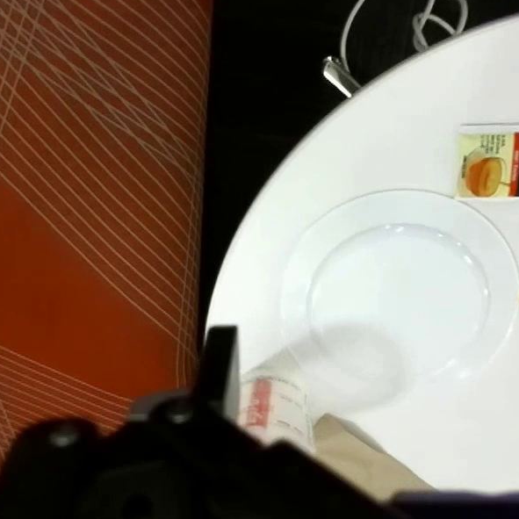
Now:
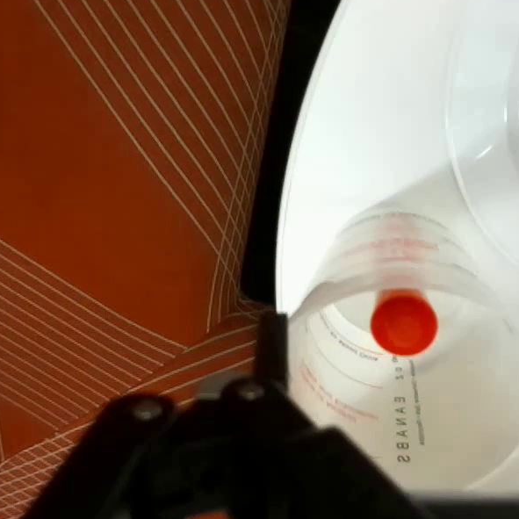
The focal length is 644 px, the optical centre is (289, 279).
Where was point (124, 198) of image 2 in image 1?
[104, 315]
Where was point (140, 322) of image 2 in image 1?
[127, 396]
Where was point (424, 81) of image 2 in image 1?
[264, 312]
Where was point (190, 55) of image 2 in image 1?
[138, 219]
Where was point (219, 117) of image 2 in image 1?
[165, 253]
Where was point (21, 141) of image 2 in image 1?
[26, 288]
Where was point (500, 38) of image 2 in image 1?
[297, 291]
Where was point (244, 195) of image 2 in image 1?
[190, 298]
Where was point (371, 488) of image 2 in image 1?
on the gripper
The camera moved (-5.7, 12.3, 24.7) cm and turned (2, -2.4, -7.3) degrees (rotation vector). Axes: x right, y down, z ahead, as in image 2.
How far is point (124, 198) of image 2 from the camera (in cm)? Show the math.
Same point in image 1: (104, 315)
Lens distortion: small
Without the rotation = (104, 315) rotated by (-2, 2.4, 7.3) degrees = (128, 315)
Parallax in y = 315 − 198 = 117 px
Pixels from centre = 315 − 279 = 36 px
Depth = (focal length × move down − pixels from centre × move ahead) ÷ parallax = (644 × 12.3 − 36 × 24.7) ÷ 117 = (7921.2 − 889.2) ÷ 117 = 7032 ÷ 117 = 60.1 cm
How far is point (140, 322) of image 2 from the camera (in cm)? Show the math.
Same point in image 1: (127, 396)
Lens distortion: small
Without the rotation = (127, 396) rotated by (-2, 2.4, 7.3) degrees = (140, 398)
Parallax in y = 398 − 322 = 76 px
Pixels from centre = 398 − 279 = 119 px
Depth = (focal length × move down − pixels from centre × move ahead) ÷ parallax = (644 × 12.3 − 119 × 24.7) ÷ 76 = (7921.2 − 2939.3) ÷ 76 = 4981.9 ÷ 76 = 65.6 cm
